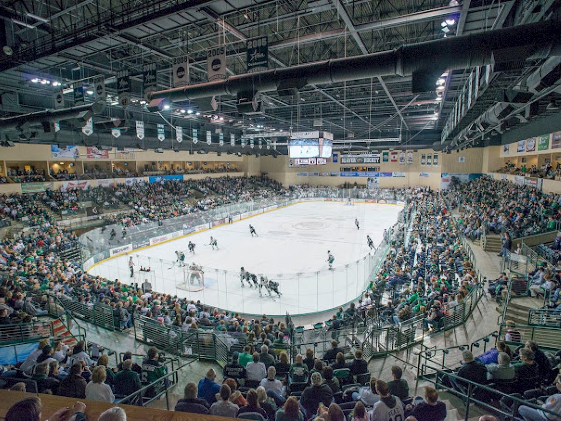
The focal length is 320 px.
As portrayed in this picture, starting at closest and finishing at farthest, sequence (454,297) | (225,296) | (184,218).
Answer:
(454,297) < (225,296) < (184,218)

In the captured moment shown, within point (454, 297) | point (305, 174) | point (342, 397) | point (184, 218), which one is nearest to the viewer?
point (342, 397)

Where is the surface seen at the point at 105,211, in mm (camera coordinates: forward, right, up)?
(27812, -14953, -100)

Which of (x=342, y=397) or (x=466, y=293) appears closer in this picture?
(x=342, y=397)

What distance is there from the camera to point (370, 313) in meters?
10.5

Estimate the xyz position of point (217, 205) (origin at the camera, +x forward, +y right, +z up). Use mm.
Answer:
(38812, -7515, 643)

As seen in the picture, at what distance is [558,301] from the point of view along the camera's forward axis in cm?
789

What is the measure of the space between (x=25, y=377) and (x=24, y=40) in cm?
1307

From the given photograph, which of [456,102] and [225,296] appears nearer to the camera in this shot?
[225,296]

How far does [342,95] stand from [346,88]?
5.82 ft

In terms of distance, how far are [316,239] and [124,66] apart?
17329 mm

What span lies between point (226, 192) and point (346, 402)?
4161cm

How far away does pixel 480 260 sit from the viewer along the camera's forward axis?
14961mm

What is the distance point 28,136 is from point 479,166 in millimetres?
46820

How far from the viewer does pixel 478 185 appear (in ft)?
109

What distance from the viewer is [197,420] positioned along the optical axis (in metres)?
2.66

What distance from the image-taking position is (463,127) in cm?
2198

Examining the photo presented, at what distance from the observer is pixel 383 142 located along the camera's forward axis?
45344 mm

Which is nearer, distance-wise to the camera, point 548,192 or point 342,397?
point 342,397

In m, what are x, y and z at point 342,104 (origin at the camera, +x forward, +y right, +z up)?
(24.84, 4.74, 8.10)

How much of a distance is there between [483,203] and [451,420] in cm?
2335

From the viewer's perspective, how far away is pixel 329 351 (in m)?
6.61

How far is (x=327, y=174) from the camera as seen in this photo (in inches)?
2237
